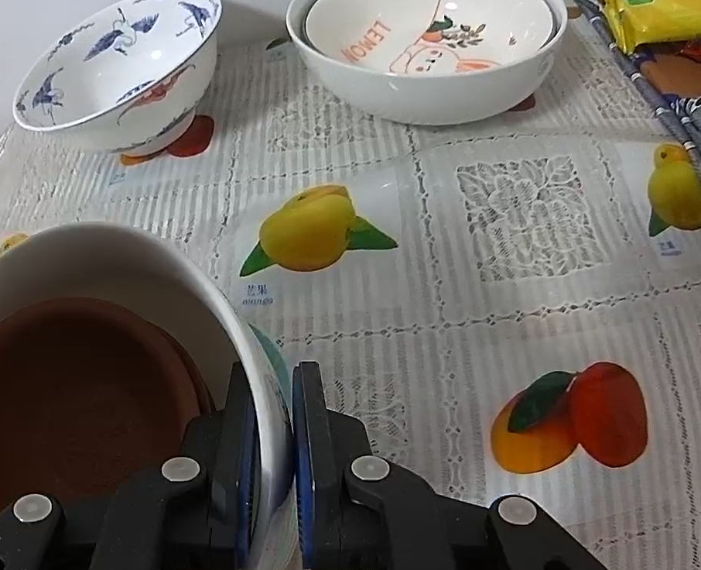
- Kindly provide the distance between the spot at (579, 62) and the lemon-print bowl at (428, 29).
- Roughly 12.9cm
- Would you say the spot at (354, 547) or the spot at (6, 218) is farther from the camera?
- The spot at (6, 218)
